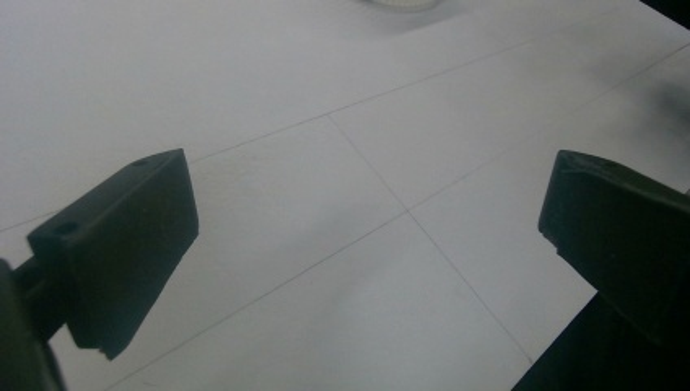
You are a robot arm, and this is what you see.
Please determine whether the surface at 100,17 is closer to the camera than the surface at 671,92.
Yes
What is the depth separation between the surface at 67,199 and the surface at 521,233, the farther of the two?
5.3 centimeters
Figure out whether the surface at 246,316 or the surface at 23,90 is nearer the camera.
The surface at 246,316
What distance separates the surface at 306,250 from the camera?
19.8 centimeters
